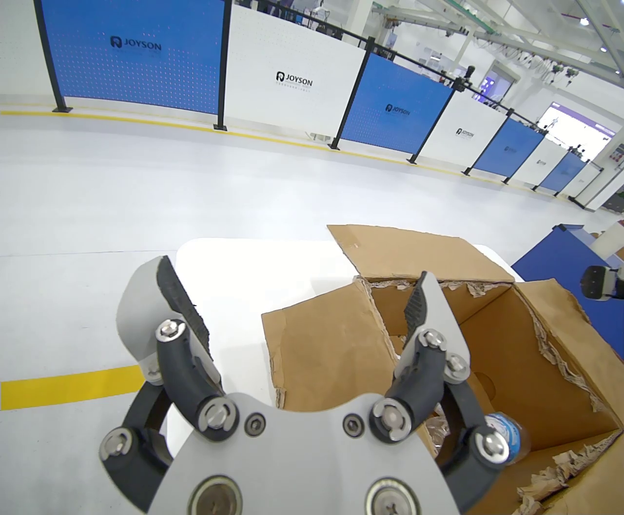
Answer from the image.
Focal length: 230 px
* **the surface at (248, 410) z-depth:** 7.5 centimetres
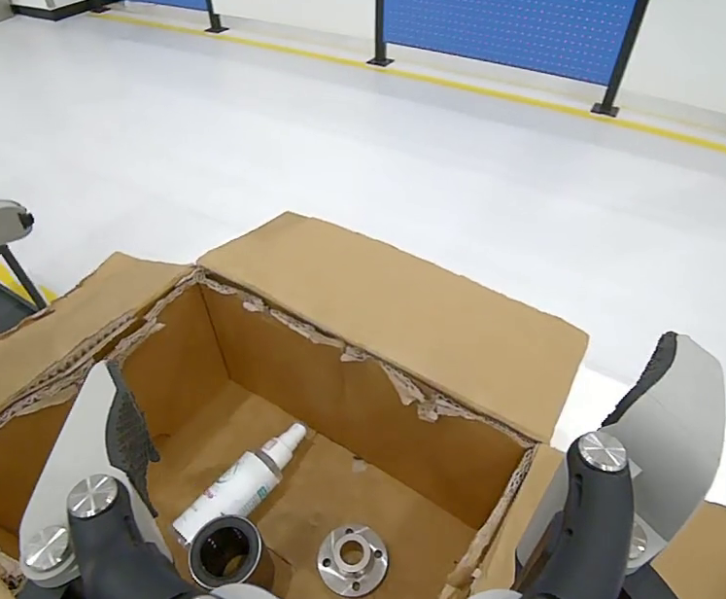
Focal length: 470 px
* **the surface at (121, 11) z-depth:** 388.9 centimetres
